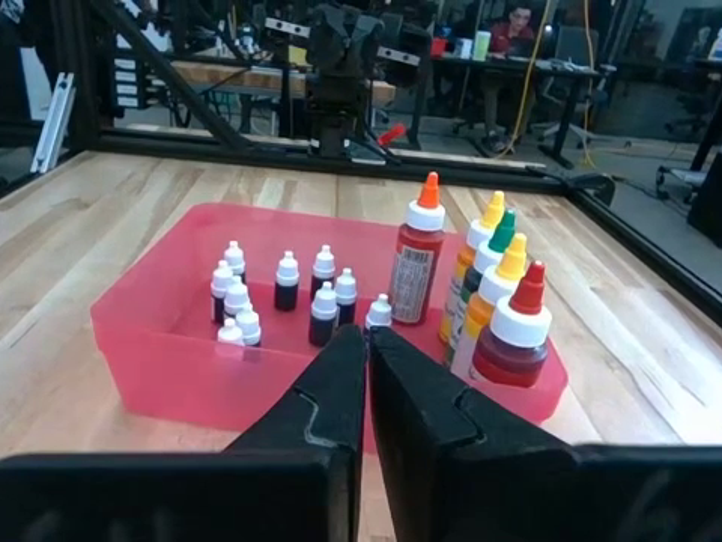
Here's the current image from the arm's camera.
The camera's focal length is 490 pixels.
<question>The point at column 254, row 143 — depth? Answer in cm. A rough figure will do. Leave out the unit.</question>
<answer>76</answer>
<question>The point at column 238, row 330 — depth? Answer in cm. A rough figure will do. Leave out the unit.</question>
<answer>30</answer>
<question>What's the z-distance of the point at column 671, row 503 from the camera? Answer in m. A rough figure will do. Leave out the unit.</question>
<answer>0.04</answer>
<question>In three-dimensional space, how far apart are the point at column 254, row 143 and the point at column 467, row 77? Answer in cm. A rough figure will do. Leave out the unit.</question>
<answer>307</answer>
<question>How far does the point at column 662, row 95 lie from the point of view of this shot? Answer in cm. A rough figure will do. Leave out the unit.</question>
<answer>387</answer>
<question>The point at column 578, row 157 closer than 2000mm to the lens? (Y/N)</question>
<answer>N</answer>
